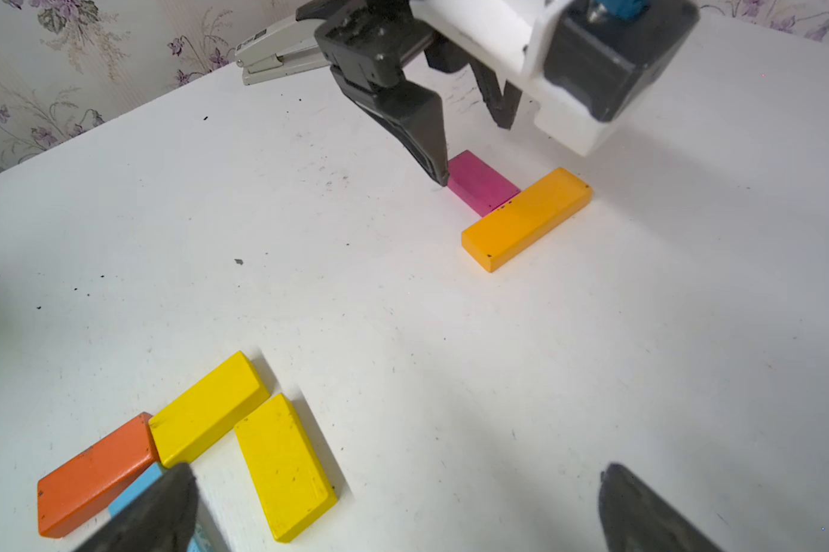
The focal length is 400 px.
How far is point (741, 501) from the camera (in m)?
0.17
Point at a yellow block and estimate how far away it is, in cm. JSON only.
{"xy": [296, 491], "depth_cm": 19.4}
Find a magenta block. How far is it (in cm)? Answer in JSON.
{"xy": [479, 185], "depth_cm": 29.7}
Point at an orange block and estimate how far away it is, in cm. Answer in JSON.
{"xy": [88, 481], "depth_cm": 21.5}
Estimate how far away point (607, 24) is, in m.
0.14
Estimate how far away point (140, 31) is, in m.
0.50
